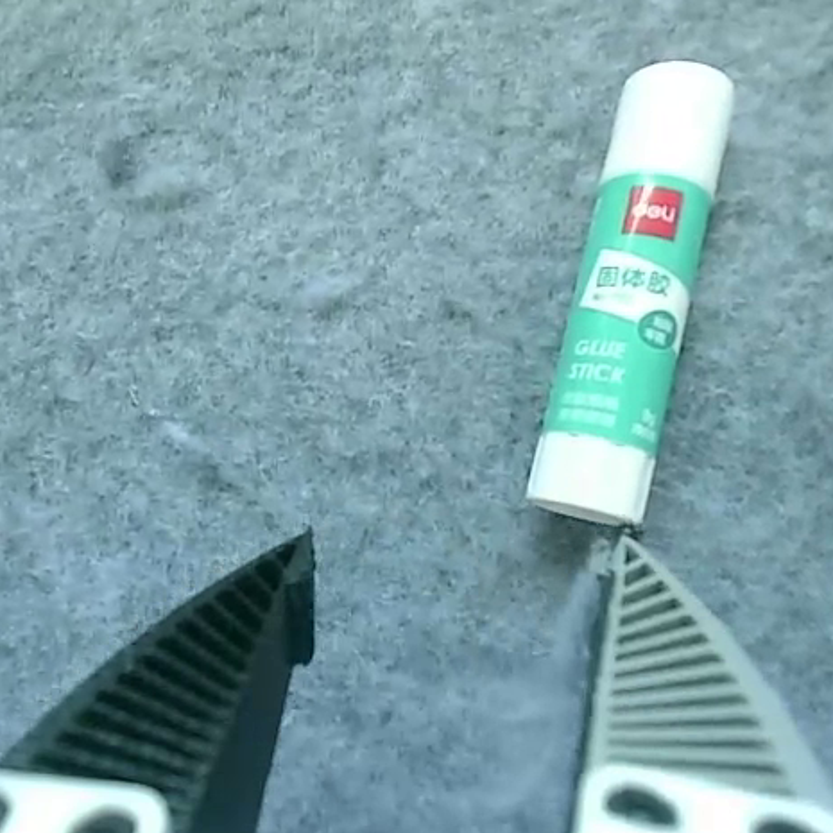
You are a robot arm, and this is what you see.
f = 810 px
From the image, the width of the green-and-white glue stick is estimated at 1.9cm.
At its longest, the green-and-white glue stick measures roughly 8.2cm.
